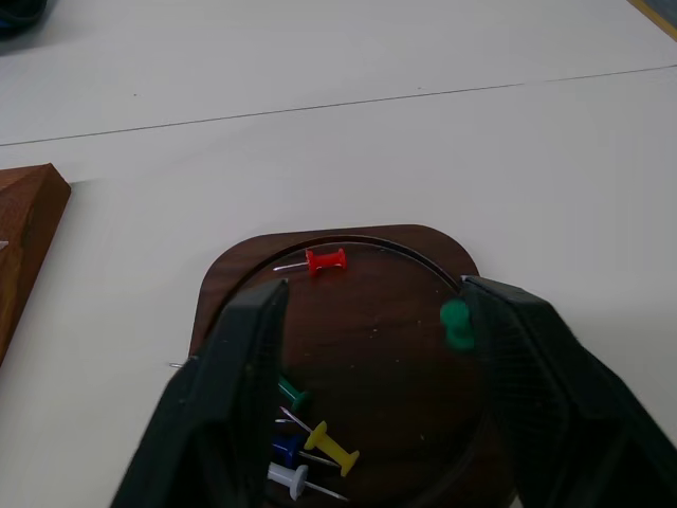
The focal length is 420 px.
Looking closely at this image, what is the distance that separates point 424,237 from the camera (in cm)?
15.8

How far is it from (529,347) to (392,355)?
0.071m

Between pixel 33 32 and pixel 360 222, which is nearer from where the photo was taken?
pixel 360 222

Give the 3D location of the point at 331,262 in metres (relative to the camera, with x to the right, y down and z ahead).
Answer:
(-0.001, 0.003, 0.155)

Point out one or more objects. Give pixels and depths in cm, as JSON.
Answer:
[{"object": "tray", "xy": [238, 279], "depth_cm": 15.3}]

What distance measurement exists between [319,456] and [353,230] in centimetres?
8.1

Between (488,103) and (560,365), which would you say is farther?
(488,103)

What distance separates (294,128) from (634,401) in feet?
0.634

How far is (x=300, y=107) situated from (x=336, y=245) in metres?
0.106

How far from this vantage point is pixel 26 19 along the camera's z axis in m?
0.298

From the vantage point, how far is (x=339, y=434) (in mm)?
128

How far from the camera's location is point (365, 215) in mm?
183

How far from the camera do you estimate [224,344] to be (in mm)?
68

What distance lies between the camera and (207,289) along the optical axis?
15.2 centimetres

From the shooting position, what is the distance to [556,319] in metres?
0.073

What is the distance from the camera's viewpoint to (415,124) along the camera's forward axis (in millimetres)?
218

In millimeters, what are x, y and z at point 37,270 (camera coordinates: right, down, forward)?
(-122, 6, 169)

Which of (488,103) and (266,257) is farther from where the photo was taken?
(488,103)
